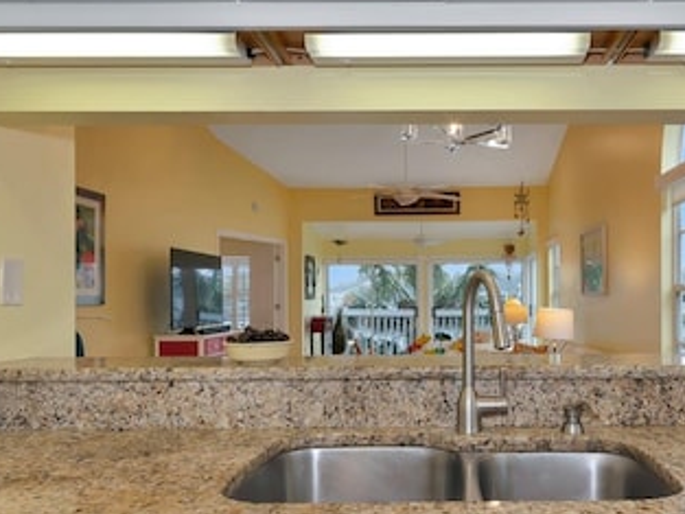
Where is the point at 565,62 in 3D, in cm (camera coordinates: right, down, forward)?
(50, -43, 148)

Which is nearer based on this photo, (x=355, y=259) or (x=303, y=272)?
(x=303, y=272)

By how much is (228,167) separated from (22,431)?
527 cm

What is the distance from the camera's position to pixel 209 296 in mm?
5891

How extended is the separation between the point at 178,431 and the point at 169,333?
388cm

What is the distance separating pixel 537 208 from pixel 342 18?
7478 millimetres

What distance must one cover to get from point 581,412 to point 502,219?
7239 millimetres

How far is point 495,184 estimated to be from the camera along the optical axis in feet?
27.2

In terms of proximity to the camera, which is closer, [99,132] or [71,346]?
[71,346]

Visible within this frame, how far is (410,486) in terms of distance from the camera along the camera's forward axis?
1381 mm

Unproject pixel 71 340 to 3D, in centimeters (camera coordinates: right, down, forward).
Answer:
(-75, 25, 206)

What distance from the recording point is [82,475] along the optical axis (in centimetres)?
119

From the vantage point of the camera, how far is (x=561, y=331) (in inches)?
153

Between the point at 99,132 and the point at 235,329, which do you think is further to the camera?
the point at 235,329

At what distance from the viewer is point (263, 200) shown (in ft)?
25.4

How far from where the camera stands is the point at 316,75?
165 cm

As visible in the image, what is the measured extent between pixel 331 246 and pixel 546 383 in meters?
9.64

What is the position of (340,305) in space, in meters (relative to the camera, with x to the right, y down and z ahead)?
(0.02, 0.81, 11.14)

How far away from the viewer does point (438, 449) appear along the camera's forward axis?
53.9 inches

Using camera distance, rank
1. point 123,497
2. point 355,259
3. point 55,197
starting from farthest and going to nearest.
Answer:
point 355,259 > point 55,197 > point 123,497

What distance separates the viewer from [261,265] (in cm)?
806

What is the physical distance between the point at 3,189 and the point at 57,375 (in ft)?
1.64

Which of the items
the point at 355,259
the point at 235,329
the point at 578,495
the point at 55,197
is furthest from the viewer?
the point at 355,259
